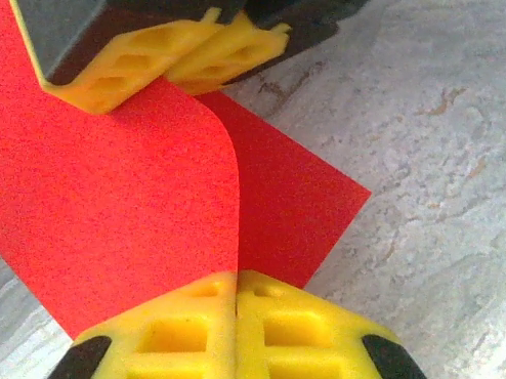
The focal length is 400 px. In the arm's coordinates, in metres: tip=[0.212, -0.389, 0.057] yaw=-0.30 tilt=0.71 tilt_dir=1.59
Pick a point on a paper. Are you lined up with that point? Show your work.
Paper: at (80, 205)
Spot straight below the gripper: (264, 278)
Error right in the image ≈ -0.062 m
Error up in the image ≈ 0.024 m
Image right, in the arm's axes = (cos(yaw), sin(yaw)) = (cos(-0.30), sin(-0.30)) = (0.955, -0.296)
Image up, in the arm's axes = (-sin(yaw), cos(yaw)) = (0.296, 0.955)
Move = error right · image right + error up · image up = -0.062 · (0.955, -0.296) + 0.024 · (0.296, 0.955) = (-0.052, 0.041) m
Goal = tip + move = (0.212, -0.389) + (-0.052, 0.041) = (0.160, -0.348) m
Length of the move = √((-0.052)² + 0.041²) = 0.066 m
Lined up (within 0.02 m)? 0.066 ≥ 0.02, so no
